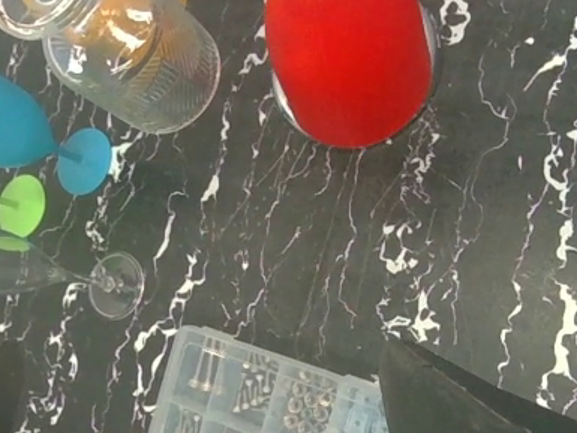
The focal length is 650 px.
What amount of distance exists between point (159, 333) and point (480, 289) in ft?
0.953

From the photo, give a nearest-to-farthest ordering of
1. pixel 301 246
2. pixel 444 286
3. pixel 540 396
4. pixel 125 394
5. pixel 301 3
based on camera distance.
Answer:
pixel 301 3, pixel 540 396, pixel 444 286, pixel 301 246, pixel 125 394

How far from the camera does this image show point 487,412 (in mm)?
98

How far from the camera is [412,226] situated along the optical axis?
0.534 m

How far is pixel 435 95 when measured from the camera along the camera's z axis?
552 mm

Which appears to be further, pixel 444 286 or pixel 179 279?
pixel 179 279

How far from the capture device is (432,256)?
52.3cm

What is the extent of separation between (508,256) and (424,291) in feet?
0.214

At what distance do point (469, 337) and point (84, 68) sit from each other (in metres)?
0.344

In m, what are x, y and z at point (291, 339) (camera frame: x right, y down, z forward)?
(0.001, 0.105, 0.553)

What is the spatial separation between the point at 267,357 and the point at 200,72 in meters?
0.259

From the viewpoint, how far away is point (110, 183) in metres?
0.671

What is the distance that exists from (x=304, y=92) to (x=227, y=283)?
288mm

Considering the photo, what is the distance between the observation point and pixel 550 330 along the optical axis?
1.569 ft

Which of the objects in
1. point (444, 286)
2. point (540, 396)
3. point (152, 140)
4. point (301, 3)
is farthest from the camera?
point (152, 140)

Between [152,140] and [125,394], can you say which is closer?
[125,394]

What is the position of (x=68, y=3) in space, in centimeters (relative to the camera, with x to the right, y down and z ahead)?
(-9.2, -8.8, 26.7)

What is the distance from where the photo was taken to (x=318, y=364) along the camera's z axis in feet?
1.766

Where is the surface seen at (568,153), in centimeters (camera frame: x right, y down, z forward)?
(20.0, -4.4, 50.2)

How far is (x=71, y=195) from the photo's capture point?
690mm

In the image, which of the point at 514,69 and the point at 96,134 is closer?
the point at 514,69

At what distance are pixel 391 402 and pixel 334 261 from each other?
413 millimetres

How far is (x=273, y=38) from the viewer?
329mm
